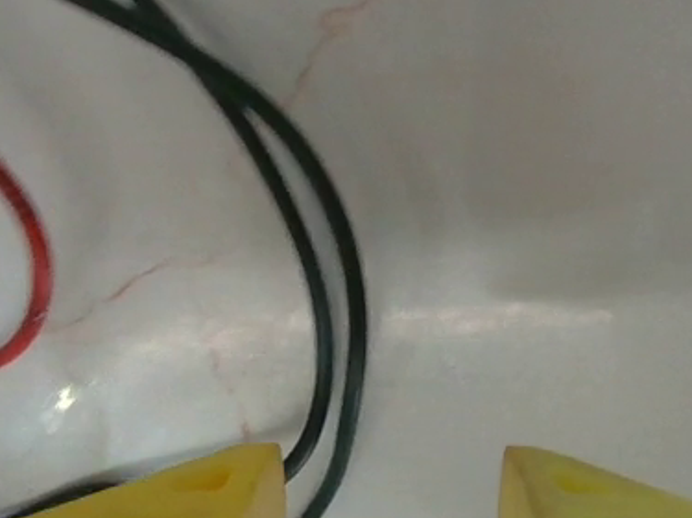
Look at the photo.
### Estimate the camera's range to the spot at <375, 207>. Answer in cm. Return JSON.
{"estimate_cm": 11.4}

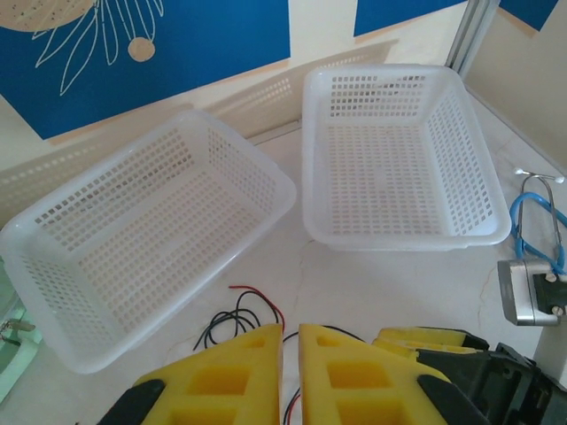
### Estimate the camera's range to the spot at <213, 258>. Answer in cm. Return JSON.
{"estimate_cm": 53.7}

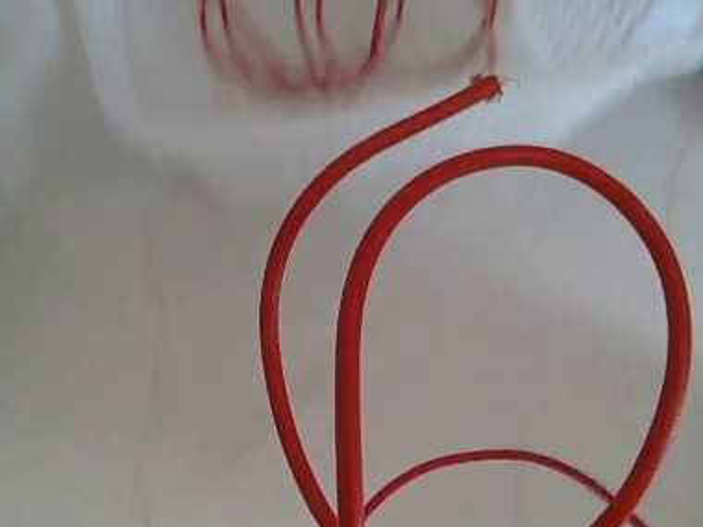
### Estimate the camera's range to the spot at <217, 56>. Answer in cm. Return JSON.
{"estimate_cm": 40.4}

